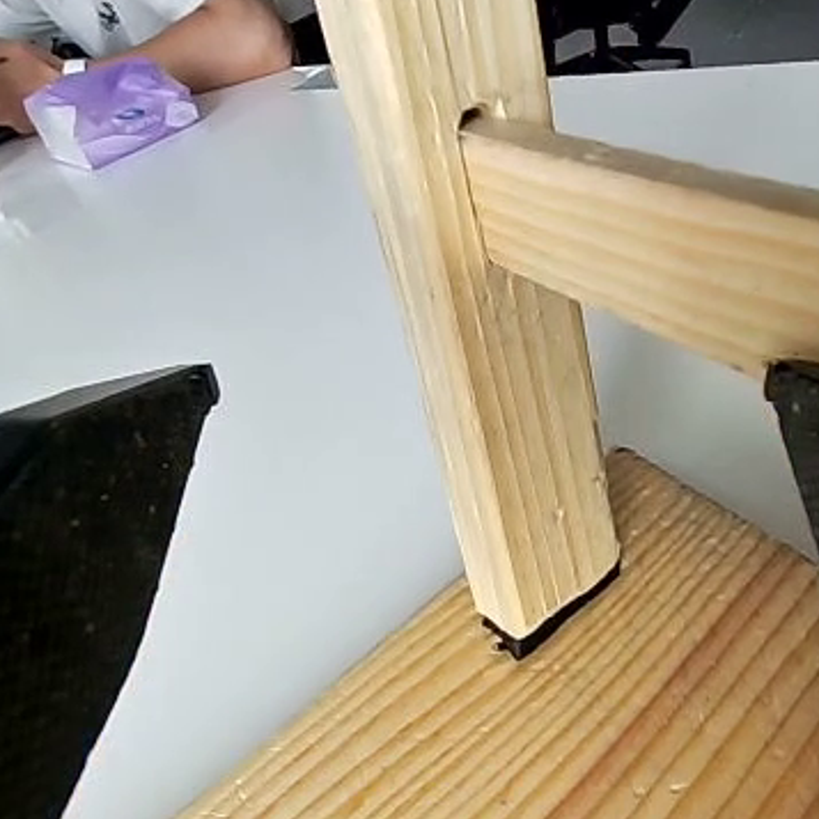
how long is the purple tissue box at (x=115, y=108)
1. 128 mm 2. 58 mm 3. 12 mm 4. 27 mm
1. 128 mm
